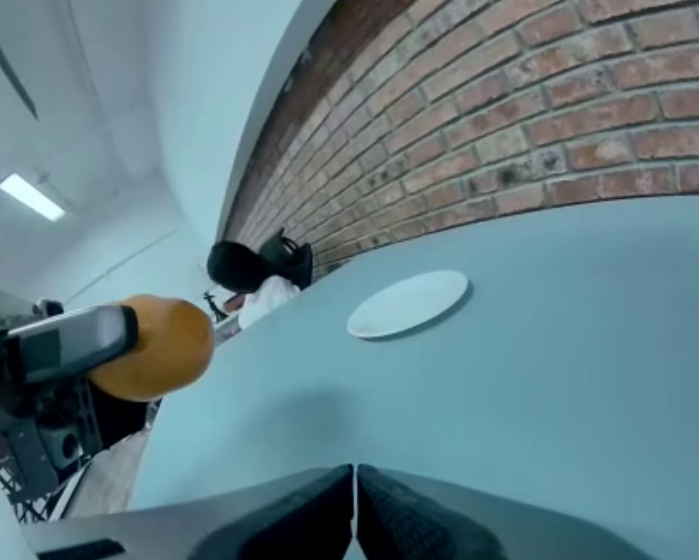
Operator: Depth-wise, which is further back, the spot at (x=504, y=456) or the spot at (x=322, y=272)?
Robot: The spot at (x=322, y=272), it's more distant.
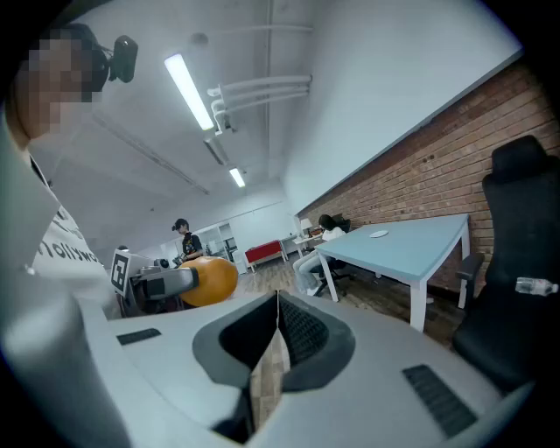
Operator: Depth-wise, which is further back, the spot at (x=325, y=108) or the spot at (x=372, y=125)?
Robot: The spot at (x=325, y=108), it's more distant.
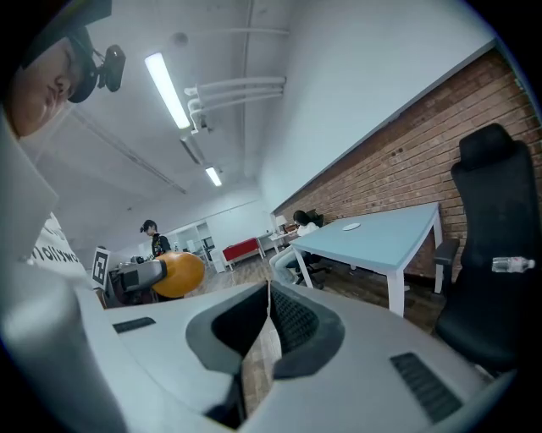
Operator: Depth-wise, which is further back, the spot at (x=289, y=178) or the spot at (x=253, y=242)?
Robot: The spot at (x=253, y=242), it's more distant.
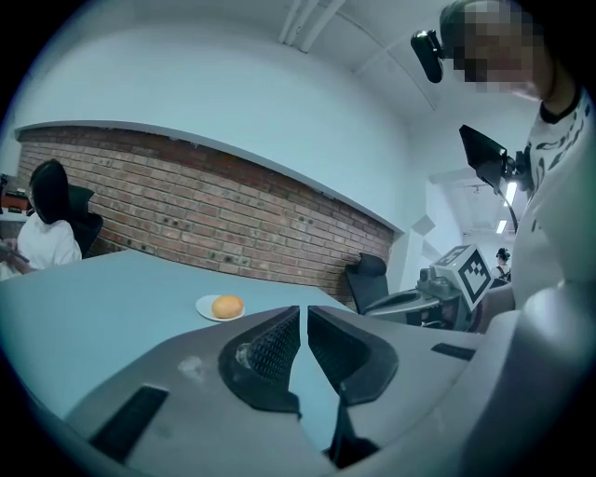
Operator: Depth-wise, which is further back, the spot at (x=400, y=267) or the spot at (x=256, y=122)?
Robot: The spot at (x=400, y=267), it's more distant.
